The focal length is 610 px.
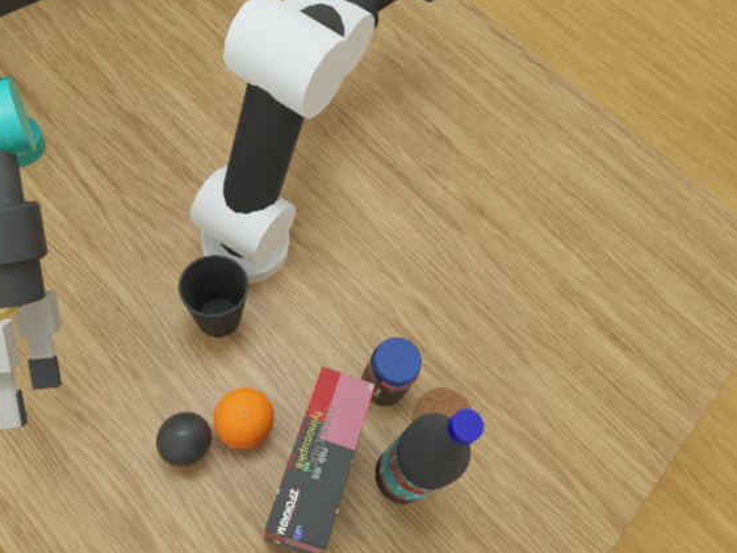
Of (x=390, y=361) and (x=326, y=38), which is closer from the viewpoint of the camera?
(x=326, y=38)

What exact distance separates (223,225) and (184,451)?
288 mm

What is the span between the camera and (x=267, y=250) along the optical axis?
85.9 cm

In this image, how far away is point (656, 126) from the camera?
2323 millimetres

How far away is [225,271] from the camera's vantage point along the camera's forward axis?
0.833 m

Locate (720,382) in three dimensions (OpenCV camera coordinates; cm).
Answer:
(55.8, 16.9, 96.5)

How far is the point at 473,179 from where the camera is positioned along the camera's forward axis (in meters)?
1.066

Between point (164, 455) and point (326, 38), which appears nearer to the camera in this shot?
point (326, 38)

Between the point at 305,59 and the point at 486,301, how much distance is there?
0.490 metres

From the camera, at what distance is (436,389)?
885 mm

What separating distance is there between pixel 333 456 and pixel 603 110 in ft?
2.973

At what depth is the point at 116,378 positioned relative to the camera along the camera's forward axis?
829 millimetres

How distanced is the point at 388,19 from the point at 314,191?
442mm

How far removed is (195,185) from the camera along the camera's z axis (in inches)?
38.38

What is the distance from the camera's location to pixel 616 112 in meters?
2.324

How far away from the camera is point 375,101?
3.635ft

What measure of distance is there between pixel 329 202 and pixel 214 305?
0.250 meters

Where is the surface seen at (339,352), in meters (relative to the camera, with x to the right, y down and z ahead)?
(-0.042, 0.110, 0.891)

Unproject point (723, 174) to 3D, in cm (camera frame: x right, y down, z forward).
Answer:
(133.4, -38.5, 226.9)

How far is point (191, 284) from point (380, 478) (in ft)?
1.162
